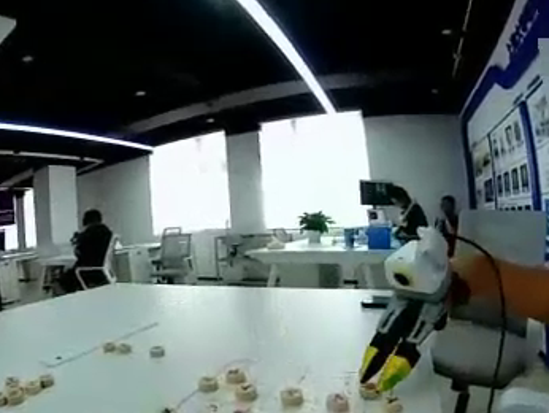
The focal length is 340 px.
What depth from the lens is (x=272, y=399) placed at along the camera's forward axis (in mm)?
358

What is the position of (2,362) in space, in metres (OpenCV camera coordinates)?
(-0.491, 0.265, 0.411)

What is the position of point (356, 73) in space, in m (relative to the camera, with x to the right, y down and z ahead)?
(1.115, -1.772, 4.138)

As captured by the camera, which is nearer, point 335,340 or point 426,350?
point 426,350

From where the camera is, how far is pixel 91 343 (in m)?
0.549

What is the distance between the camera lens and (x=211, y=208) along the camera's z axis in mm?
5708

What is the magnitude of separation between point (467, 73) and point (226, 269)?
14.432ft

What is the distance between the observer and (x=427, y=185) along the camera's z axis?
4629 mm

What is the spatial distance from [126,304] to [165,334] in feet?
1.206

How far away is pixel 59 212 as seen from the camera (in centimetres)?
559.4

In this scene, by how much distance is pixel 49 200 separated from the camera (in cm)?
549.4

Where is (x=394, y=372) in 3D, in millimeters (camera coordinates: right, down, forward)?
(146, 181, 337)

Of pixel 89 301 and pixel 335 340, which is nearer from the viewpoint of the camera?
pixel 335 340

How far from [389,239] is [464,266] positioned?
2114 mm

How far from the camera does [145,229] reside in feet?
19.500

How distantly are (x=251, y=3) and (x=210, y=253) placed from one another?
3974mm

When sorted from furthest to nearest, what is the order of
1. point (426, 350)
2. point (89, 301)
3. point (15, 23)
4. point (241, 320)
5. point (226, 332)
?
point (15, 23) → point (89, 301) → point (241, 320) → point (226, 332) → point (426, 350)

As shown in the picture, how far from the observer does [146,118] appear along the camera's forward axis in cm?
502.6

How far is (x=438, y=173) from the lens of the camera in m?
4.582

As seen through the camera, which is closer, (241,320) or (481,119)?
(241,320)

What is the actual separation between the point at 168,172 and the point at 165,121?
126.0cm

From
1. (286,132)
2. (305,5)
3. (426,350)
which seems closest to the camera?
(426,350)

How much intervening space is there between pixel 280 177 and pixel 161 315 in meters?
4.629
